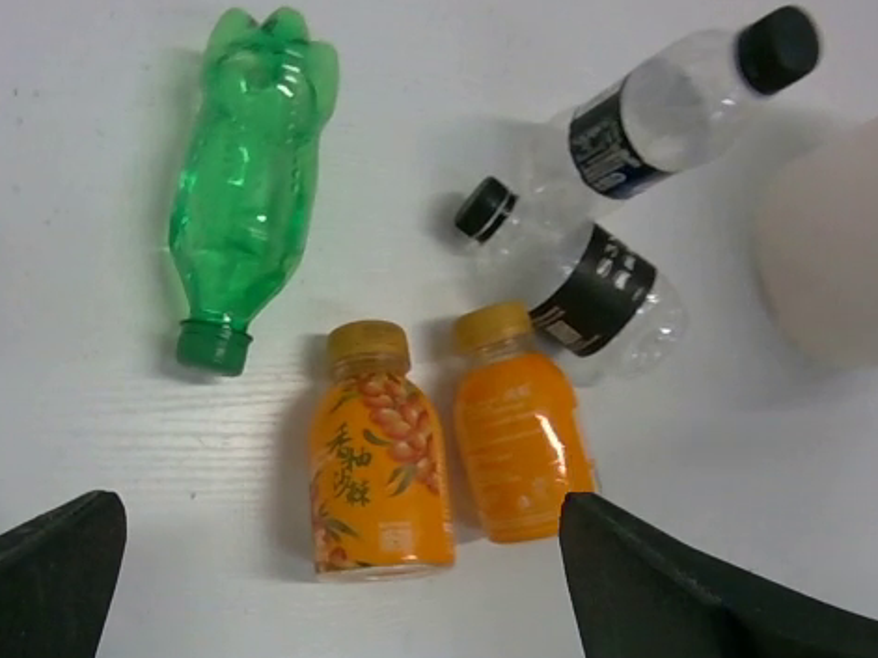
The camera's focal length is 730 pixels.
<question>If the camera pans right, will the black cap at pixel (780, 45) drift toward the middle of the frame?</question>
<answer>yes</answer>
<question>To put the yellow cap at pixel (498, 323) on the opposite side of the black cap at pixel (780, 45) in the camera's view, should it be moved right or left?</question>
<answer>right</answer>
